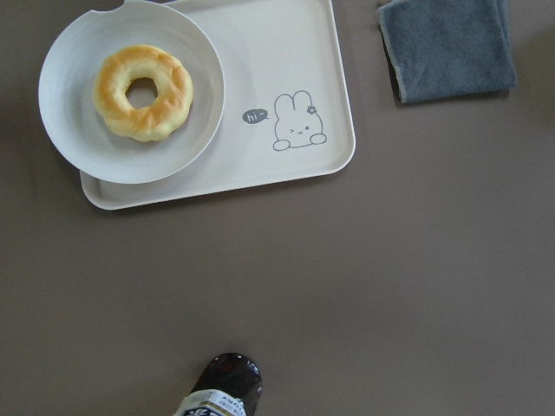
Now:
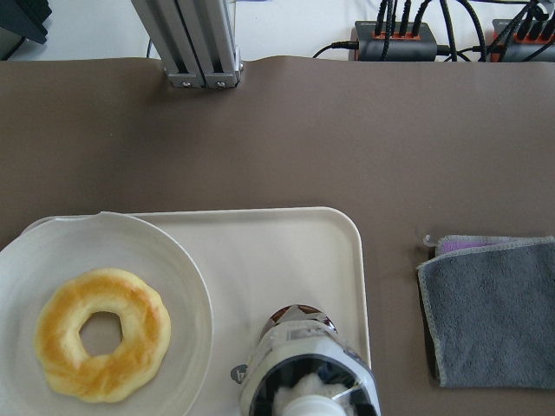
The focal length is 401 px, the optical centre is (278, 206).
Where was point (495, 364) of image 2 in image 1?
[444, 78]
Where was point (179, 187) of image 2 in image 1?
out of view
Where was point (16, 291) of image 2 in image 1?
[73, 75]
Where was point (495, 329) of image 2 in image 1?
[443, 54]
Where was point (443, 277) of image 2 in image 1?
[399, 20]
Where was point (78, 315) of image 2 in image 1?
[122, 76]
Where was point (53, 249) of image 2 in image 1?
[94, 39]
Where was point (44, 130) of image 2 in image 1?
out of view
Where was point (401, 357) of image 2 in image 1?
[371, 88]
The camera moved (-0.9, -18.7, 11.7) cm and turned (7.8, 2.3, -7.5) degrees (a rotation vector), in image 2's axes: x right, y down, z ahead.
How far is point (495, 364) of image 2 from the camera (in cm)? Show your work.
In image 1: (444, 78)
Lens distortion: small
Corrected for the turn = (444, 78) rotated by (-7.8, -2.3, 7.5) degrees = (432, 158)
Parallax in y = 158 - 364 = -206 px
Pixels from centre = 158 - 206 = -48 px
Depth = (focal length * move down - pixels from centre * move ahead) / parallax = (401 * (-18.7) - (-48) * 11.7) / (-206) = (-7498.7 - (-561.6)) / (-206) = -6937.1 / (-206) = 33.7 cm
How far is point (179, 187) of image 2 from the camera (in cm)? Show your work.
In image 1: out of view, so can't triangulate
Estimated depth ~ 37.4 cm
